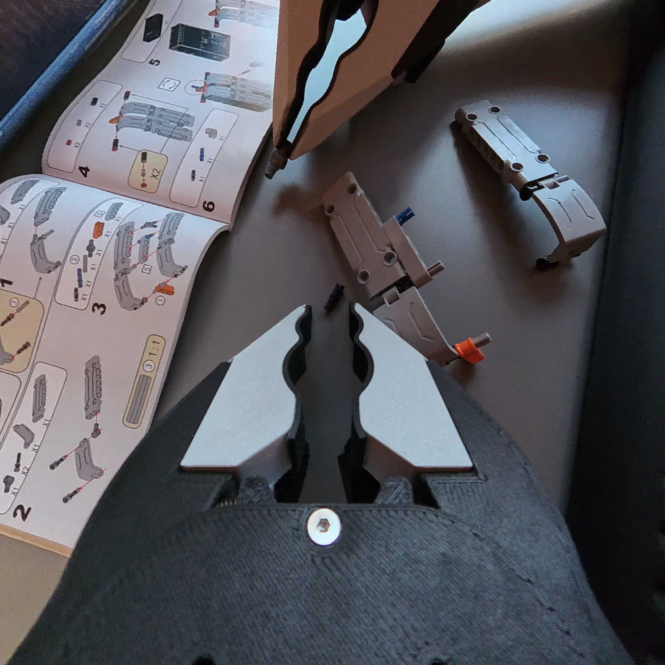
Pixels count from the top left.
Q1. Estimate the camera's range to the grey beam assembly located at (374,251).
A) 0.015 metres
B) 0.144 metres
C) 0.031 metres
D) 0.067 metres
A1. B

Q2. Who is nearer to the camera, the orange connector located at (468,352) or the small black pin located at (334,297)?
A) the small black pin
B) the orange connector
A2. B

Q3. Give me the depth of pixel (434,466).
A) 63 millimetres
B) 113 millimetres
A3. A

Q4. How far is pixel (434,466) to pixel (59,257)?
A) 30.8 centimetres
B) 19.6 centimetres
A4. B

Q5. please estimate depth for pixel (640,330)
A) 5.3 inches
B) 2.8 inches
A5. A

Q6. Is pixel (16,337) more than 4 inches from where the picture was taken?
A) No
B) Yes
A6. B

